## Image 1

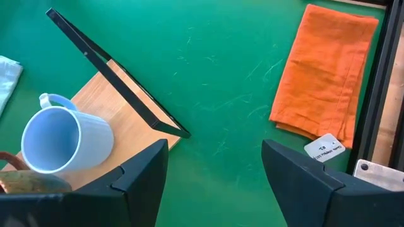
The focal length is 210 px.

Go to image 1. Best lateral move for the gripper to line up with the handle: left.
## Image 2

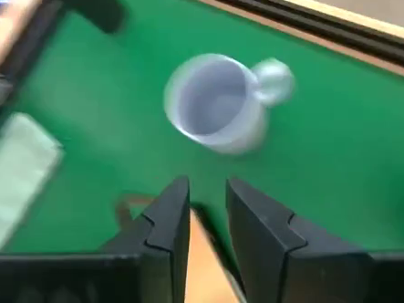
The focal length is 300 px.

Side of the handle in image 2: right.
